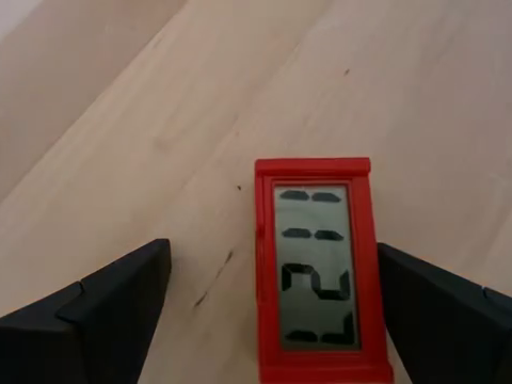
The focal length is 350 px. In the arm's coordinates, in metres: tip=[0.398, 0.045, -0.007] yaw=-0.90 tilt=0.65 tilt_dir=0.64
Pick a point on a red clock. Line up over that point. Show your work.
Red clock: pixel (319, 266)
Going straight down, the gripper lands at: (267, 255)
Offset right in the image ≈ 0.013 m
Offset up in the image ≈ -0.004 m
Image right, in the arm's axes = (cos(yaw), sin(yaw)) = (cos(-0.90), sin(-0.90)) = (0.622, -0.783)
Image up, in the arm's axes = (-sin(yaw), cos(yaw)) = (0.783, 0.622)
Move = offset right × image right + offset up × image up = 0.013 × (0.622, -0.783) + (-0.004) × (0.783, 0.622) = (0.005, -0.013) m
New position = tip + move = (0.398, 0.045) + (0.005, -0.013) = (0.403, 0.032) m
Length of the move = √(0.005² + (-0.013)²) = 0.014 m
Already lined up (within 0.02 m)? 0.014 < 0.02, so yes
